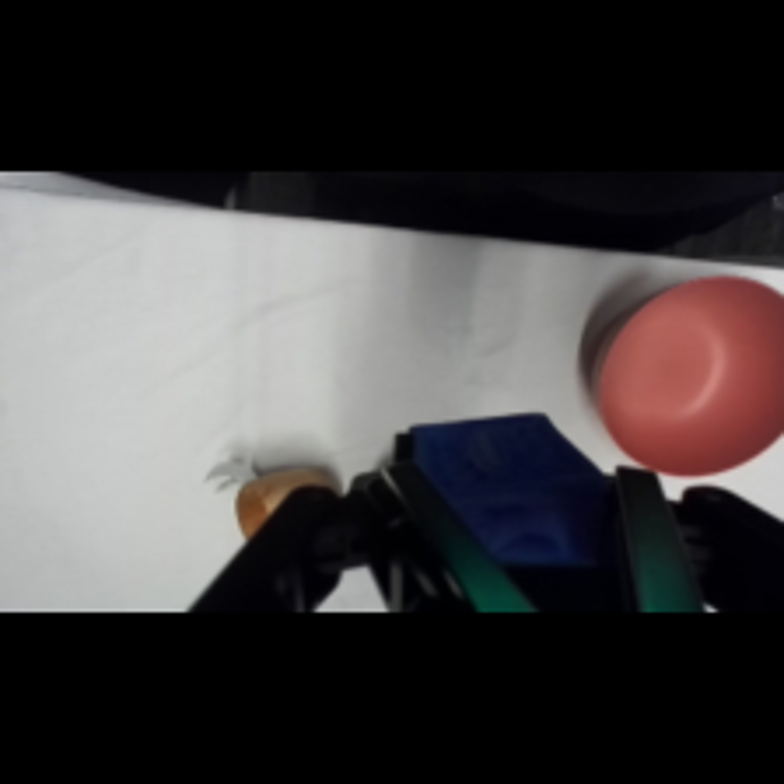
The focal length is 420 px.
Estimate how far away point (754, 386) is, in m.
0.39
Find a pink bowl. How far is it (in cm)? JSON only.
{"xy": [691, 372], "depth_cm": 41.4}
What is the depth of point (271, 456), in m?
0.45
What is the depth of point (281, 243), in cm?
40.2
